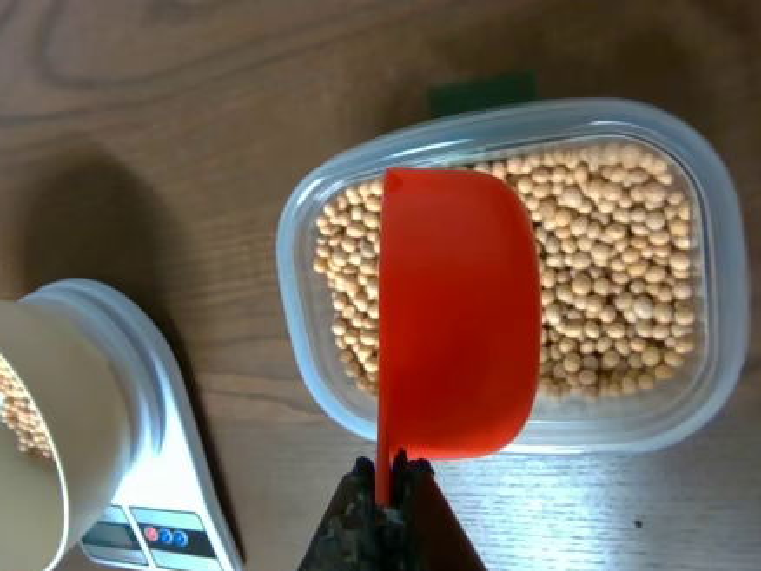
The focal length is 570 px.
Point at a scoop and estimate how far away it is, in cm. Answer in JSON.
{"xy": [457, 257], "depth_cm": 9.9}
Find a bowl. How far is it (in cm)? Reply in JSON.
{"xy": [621, 424], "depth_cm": 19.4}
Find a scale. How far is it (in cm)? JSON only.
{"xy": [160, 535], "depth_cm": 39.1}
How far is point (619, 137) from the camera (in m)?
0.17
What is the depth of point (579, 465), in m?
0.27
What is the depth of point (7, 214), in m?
0.40
